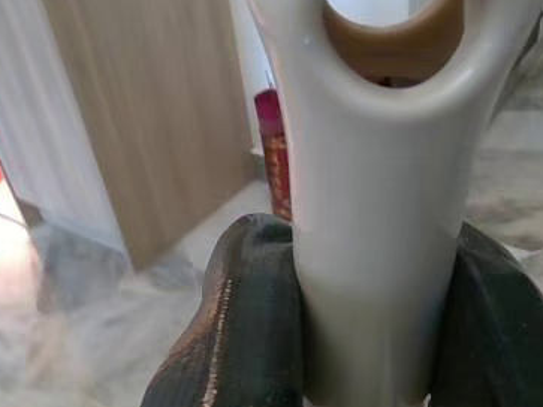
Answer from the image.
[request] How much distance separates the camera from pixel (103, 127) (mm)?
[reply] 1144
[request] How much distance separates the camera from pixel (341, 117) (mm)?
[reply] 61
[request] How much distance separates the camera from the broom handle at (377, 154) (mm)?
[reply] 61
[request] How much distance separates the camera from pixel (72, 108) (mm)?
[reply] 1102
